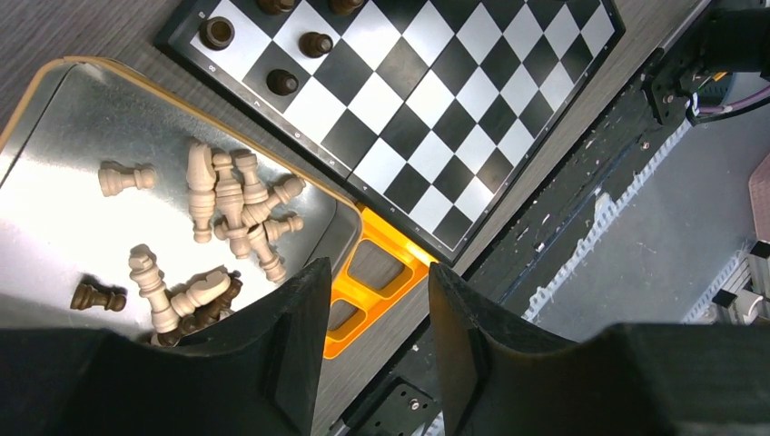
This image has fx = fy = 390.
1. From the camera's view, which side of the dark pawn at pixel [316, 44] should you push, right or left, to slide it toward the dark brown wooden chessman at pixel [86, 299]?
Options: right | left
right
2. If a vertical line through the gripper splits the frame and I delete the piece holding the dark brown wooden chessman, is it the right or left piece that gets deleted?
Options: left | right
left
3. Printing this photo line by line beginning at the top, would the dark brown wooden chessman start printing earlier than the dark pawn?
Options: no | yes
no
